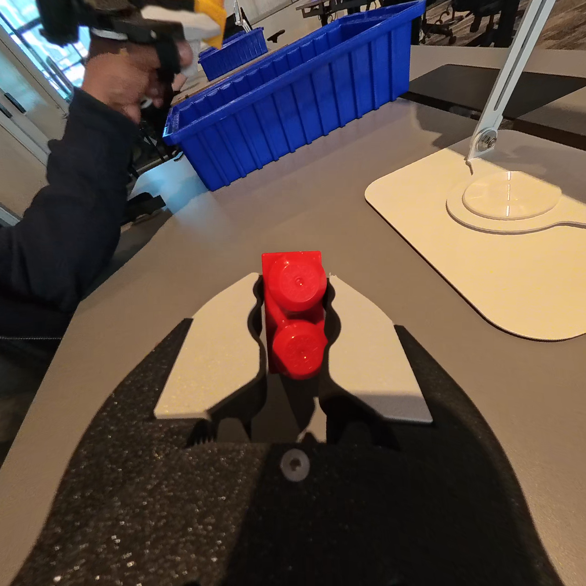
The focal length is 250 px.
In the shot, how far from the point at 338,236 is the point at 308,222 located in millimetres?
49

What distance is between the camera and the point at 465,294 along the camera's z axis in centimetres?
17.1

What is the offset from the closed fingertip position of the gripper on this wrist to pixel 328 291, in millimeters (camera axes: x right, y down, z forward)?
(17, 7, -23)

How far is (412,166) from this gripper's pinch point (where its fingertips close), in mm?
239

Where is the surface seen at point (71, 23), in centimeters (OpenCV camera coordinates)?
(-23.3, -28.4, 25.9)

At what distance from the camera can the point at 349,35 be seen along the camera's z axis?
1.648ft

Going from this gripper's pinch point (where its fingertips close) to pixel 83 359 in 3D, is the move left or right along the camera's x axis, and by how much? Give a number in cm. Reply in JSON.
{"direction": "left", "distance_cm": 23.0}

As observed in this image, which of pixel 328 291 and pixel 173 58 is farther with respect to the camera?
pixel 173 58

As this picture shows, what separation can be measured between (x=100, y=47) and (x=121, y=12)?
4.4 centimetres

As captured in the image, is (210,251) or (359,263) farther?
(210,251)

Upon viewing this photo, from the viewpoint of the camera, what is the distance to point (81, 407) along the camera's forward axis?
0.745 feet

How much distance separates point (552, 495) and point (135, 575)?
0.160m

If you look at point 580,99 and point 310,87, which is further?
point 310,87

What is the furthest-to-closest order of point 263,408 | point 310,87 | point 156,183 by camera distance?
point 156,183, point 310,87, point 263,408

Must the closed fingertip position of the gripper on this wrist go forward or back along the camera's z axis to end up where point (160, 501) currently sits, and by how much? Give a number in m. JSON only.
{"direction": "back", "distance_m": 0.100}

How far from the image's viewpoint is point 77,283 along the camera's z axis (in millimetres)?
359

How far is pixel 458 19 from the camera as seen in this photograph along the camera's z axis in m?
3.005

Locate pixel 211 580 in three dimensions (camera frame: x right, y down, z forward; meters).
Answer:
(-0.012, 0.043, 0.037)

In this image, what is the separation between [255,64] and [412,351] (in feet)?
2.260

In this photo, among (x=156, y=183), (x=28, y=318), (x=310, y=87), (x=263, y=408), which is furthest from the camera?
(x=156, y=183)

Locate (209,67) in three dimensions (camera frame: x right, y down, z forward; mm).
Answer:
(-495, -1335, 1457)

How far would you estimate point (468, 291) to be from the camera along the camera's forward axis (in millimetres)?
172

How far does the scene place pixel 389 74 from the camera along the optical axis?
39.6 cm

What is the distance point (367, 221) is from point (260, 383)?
22.8 centimetres

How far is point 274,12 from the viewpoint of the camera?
4.641m

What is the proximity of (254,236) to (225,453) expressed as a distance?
281 mm

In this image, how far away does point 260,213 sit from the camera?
338 mm
